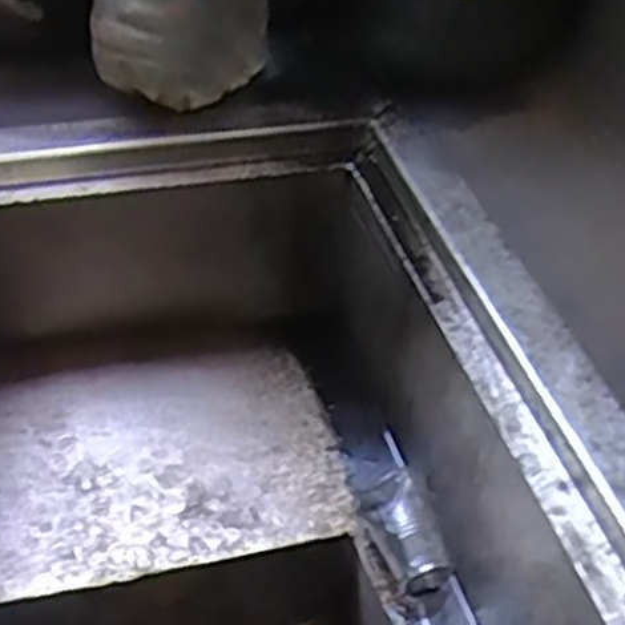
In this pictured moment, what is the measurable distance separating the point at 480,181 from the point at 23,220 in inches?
15.43

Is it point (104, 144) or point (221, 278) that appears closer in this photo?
point (104, 144)

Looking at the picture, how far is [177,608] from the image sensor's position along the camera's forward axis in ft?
2.144

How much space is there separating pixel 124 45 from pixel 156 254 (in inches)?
7.76

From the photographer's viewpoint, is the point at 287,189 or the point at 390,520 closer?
the point at 390,520

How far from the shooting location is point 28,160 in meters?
0.831

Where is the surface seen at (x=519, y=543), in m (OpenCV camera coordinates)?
(0.146, 0.163, 0.680)

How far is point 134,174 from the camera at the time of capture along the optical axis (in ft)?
2.853

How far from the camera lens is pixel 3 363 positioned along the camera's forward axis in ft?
3.063

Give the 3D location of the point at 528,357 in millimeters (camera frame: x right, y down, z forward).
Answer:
(153, 32, 686)

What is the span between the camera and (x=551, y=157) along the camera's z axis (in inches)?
34.06

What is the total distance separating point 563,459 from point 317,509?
9.79 inches

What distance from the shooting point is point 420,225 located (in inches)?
32.44

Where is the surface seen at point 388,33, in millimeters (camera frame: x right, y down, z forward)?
(74, -270, 938)

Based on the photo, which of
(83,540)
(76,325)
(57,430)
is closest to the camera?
(83,540)

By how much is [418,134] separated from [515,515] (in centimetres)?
37.6

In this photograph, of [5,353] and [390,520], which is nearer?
[390,520]

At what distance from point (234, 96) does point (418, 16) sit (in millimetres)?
186

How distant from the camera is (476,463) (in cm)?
70.9

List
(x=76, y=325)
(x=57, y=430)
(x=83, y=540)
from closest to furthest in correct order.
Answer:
1. (x=83, y=540)
2. (x=57, y=430)
3. (x=76, y=325)

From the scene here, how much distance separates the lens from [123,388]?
0.904 metres

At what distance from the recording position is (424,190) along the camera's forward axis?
83.3 cm

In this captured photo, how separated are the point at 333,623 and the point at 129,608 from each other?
0.159 meters
